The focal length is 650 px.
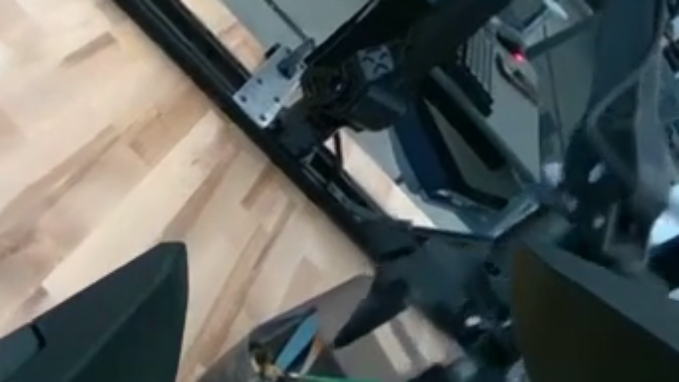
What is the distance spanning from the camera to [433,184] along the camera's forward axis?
1.883m

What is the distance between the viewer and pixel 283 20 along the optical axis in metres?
2.927

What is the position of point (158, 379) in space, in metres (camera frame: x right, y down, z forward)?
(-0.025, 0.026, 0.089)

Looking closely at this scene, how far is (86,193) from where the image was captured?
51.8cm

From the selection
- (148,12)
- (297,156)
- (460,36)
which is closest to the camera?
(460,36)

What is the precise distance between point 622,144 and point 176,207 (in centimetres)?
37.0

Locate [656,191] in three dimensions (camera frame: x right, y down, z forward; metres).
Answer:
(0.213, 0.000, 0.452)

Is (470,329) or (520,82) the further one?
(520,82)

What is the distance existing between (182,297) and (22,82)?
0.503 metres

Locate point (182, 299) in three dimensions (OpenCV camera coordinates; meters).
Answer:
(-0.025, 0.017, 0.101)

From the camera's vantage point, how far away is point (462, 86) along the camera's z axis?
1.163 m

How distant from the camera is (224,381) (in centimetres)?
47.5

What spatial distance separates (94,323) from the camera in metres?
0.074

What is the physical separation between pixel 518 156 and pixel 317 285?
650mm

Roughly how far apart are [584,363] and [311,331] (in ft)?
1.729

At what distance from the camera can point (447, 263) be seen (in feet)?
1.597

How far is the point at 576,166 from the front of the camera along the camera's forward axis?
476 millimetres

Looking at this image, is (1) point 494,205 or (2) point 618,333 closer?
(2) point 618,333

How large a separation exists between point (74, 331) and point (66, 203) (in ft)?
1.530

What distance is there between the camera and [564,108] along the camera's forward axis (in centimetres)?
200.3

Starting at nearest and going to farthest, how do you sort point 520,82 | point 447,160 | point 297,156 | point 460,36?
1. point 460,36
2. point 297,156
3. point 520,82
4. point 447,160

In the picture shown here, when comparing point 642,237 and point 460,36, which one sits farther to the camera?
point 460,36

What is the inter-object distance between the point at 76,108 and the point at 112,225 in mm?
118
